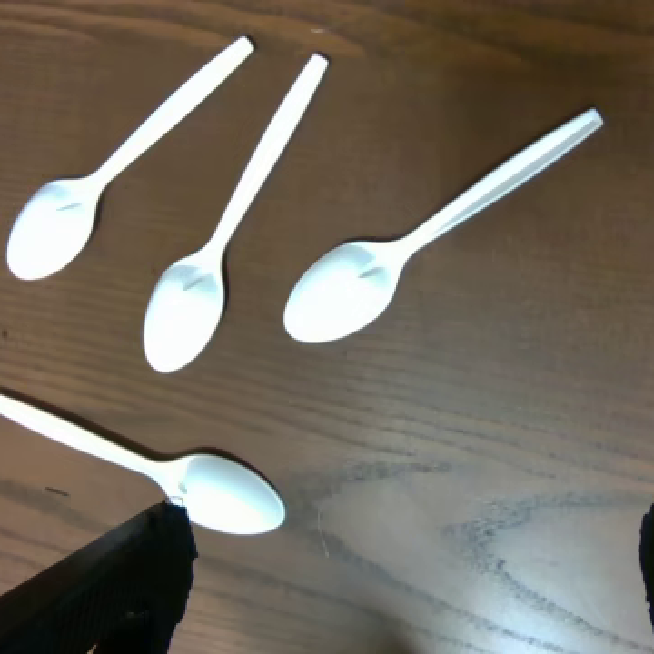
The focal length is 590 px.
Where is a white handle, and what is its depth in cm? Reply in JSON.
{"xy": [220, 66], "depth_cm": 27.5}
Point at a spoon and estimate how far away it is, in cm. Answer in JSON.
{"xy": [51, 229], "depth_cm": 29.3}
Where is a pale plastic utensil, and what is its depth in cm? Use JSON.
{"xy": [184, 309], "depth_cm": 28.6}
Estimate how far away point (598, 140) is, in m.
0.254
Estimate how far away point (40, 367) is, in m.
0.303
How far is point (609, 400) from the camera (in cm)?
26.2
